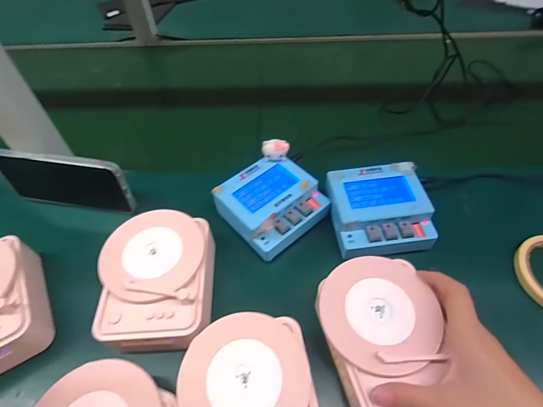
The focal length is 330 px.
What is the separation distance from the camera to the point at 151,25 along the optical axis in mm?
717

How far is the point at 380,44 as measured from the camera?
0.701m

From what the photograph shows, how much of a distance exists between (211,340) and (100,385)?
0.297 feet

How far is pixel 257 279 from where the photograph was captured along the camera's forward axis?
36.5 centimetres

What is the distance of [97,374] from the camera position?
264 millimetres

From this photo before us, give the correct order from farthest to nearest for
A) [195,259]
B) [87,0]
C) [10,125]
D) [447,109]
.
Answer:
[87,0] → [447,109] → [10,125] → [195,259]

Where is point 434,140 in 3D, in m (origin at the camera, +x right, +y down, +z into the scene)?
(0.272, -0.105, 0.550)

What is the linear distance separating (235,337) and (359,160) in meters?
0.426

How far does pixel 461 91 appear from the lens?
541mm

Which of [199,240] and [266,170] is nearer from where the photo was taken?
[199,240]

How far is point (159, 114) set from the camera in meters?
0.758

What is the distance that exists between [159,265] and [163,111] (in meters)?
0.527

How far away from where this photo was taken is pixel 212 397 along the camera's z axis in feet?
0.827

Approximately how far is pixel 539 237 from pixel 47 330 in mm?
523

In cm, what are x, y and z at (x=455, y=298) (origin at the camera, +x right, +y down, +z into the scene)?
(14.9, 7.7, 26.8)

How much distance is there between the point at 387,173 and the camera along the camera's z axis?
0.388 metres

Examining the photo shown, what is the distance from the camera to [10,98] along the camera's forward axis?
1.143 feet

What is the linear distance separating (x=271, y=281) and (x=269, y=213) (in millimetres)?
75

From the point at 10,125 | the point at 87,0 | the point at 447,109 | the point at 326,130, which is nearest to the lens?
the point at 10,125

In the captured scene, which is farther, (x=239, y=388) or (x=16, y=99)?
(x=16, y=99)

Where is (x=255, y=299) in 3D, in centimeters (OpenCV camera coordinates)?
(-1.7, 10.3, 35.2)

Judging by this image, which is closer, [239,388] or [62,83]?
[239,388]

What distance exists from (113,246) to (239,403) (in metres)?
0.194
